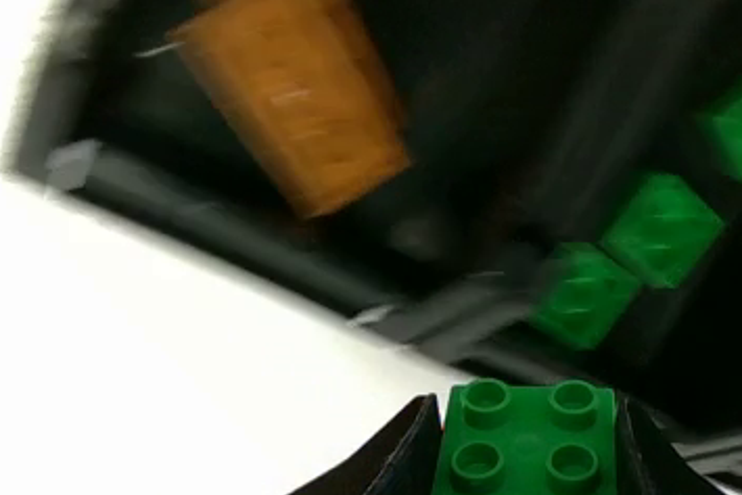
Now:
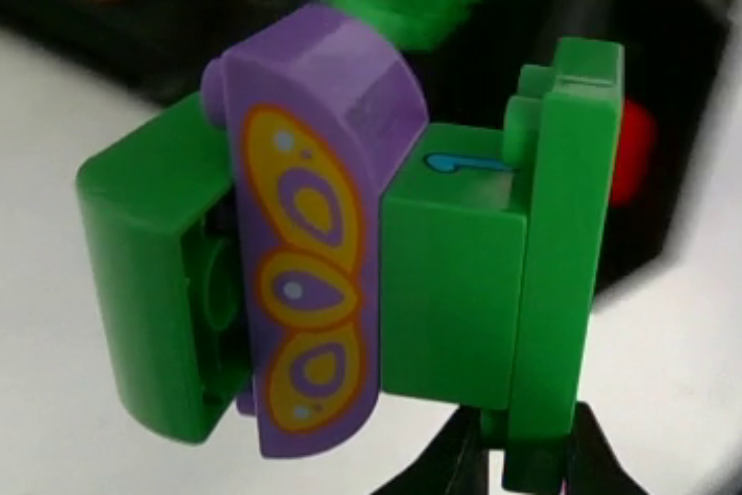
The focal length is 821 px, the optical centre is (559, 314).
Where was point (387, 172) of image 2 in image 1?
moved
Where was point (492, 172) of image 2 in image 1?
moved
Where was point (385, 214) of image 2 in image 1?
moved
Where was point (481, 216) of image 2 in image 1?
moved
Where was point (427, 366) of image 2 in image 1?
moved
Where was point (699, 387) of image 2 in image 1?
out of view
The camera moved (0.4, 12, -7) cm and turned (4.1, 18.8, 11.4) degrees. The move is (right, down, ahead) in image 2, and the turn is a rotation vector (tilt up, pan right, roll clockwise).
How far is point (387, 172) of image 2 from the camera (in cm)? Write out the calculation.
Match in image 1: it moved, so can't triangulate
Estimated depth ≈ 11.0 cm
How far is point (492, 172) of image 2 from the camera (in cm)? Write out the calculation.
Match in image 1: it moved, so can't triangulate
Estimated depth ≈ 11.4 cm
